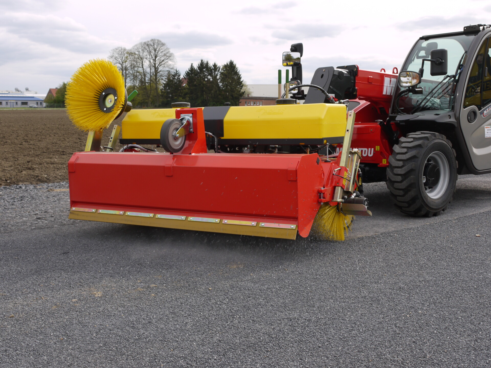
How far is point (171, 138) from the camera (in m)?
4.59
